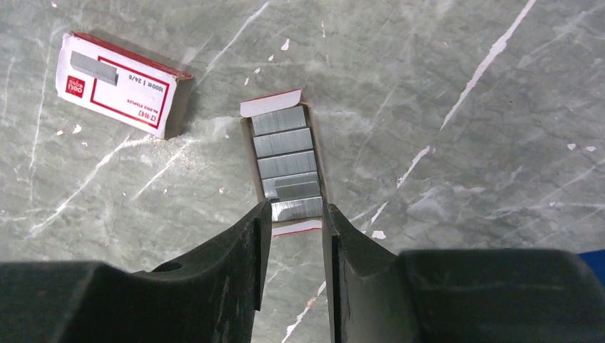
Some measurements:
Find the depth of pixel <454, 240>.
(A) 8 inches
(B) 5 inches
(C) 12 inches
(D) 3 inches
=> (A)
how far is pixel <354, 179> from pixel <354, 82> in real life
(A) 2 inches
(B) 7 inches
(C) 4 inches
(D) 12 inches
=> (A)
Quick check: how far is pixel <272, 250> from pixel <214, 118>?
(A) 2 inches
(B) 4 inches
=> (B)
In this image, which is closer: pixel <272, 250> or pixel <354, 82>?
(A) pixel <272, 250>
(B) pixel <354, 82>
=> (B)
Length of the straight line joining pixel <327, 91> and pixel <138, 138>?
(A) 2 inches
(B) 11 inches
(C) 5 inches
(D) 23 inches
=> (C)
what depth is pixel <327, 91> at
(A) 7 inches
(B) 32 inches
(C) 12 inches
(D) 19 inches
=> (A)
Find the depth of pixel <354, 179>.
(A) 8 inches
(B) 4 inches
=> (A)
